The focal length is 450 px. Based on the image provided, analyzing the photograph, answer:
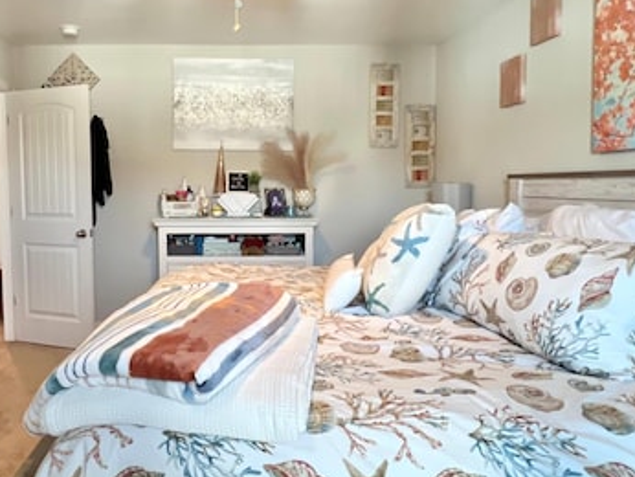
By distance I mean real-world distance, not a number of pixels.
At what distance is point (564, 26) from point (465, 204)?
1.23 metres

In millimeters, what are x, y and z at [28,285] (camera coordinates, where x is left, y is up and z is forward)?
(2242, -363, 3161)

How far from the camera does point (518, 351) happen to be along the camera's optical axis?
4.44 ft

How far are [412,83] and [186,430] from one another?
3.58 m

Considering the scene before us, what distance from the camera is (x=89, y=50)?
328 cm

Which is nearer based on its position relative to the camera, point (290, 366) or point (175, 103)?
point (290, 366)

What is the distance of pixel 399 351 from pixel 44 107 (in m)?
3.06

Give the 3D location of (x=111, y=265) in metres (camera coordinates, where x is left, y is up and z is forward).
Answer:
(1.73, -0.22, 3.51)

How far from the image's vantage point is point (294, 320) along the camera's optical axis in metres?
1.34

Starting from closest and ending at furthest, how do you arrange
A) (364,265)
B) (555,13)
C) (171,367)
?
(171,367), (364,265), (555,13)

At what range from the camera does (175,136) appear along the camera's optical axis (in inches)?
138

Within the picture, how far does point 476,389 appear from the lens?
3.49 ft

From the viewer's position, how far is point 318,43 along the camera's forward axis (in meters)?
3.59

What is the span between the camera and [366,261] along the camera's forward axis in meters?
1.86

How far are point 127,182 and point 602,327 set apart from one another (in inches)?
128

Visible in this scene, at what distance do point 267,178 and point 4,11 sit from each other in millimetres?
2148

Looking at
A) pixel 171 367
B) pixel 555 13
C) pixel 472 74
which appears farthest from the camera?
pixel 472 74

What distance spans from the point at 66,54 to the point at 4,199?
1255 millimetres

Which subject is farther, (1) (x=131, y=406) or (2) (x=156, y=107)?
(2) (x=156, y=107)

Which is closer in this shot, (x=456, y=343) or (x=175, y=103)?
(x=456, y=343)

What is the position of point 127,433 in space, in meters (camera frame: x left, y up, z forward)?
(0.36, -0.36, 0.80)

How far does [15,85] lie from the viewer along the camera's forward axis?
10.5 ft

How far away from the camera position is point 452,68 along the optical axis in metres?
3.61
